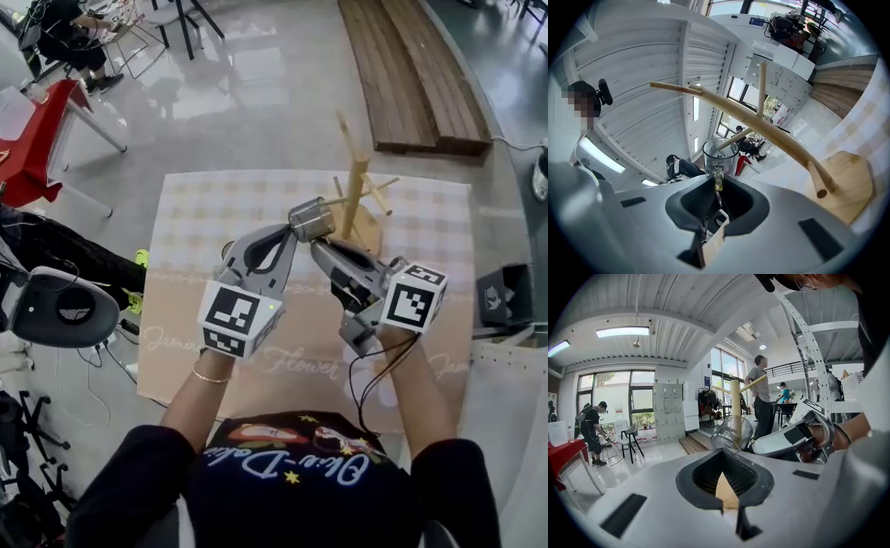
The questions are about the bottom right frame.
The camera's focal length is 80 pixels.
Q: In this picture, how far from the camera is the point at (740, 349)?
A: Around 16.0ft.
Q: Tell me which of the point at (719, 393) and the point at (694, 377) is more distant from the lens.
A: The point at (719, 393) is the farther one.
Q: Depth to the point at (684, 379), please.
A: It's 9.8ft away.
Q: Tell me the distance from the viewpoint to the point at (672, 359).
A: Somewhere near 8.2ft.
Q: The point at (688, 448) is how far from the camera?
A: I'd estimate 5.8ft.
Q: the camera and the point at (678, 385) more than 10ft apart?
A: No
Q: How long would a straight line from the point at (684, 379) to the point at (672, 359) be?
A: Somewhere around 3.1ft.
